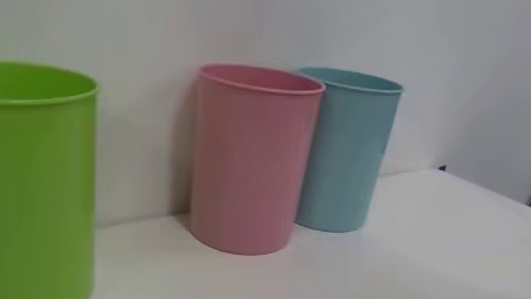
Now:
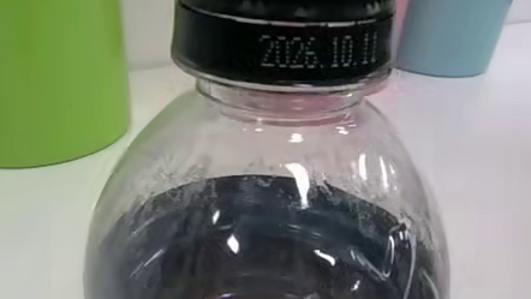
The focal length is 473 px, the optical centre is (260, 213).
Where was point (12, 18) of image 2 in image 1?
[27, 233]
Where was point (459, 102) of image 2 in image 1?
[341, 256]
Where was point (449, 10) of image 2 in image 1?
[332, 187]
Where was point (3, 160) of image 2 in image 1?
out of view
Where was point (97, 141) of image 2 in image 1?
out of view
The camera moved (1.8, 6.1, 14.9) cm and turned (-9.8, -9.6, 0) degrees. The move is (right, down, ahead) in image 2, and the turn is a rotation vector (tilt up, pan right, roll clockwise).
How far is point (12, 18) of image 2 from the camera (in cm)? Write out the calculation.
In image 1: (27, 233)
Lens distortion: small
With the camera's turn undone = (27, 233) rotated by (9.8, 9.6, 0) degrees = (118, 153)
Shift in y = 153 − 18 = 135 px
Pixels from centre = 153 − 213 = -60 px
Depth = (focal length × move down − pixels from centre × move ahead) ÷ shift = (473 × 6.1 − (-60) × 14.9) ÷ 135 = (2885.3 − (-894)) ÷ 135 = 3779.3 ÷ 135 = 28.0 cm
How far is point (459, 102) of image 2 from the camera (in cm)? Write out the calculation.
In image 1: (341, 256)
Lens distortion: small
With the camera's turn undone = (341, 256) rotated by (9.8, 9.6, 0) degrees = (426, 175)
Shift in y = 175 − 102 = 73 px
Pixels from centre = 175 − 213 = -38 px
Depth = (focal length × move down − pixels from centre × move ahead) ÷ shift = (473 × 6.1 − (-38) × 14.9) ÷ 73 = (2885.3 − (-566.2)) ÷ 73 = 3451.5 ÷ 73 = 47.3 cm
